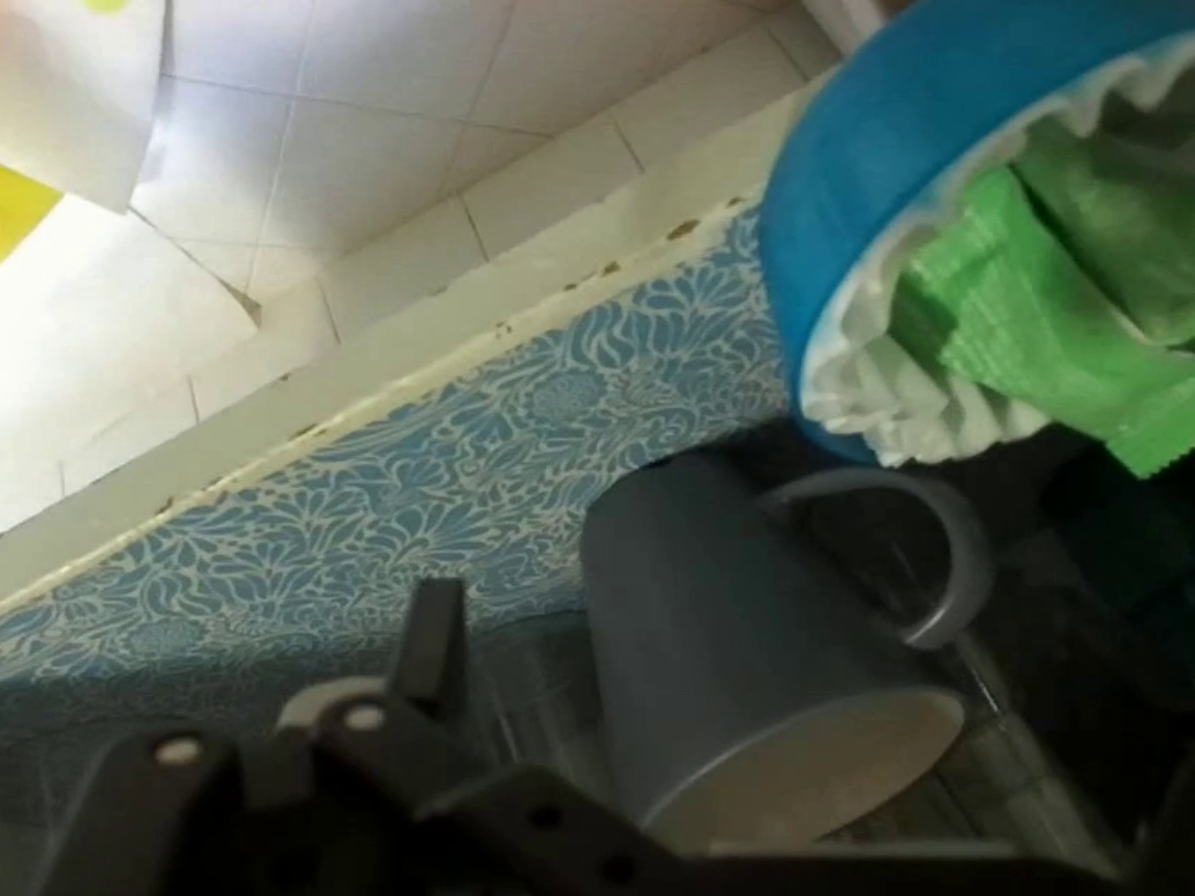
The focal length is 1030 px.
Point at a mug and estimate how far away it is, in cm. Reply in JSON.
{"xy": [719, 632], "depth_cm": 26.2}
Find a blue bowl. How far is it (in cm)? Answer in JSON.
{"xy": [917, 155], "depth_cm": 18.4}
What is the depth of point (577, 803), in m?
0.093
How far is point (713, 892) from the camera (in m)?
0.079
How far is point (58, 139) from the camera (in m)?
0.512
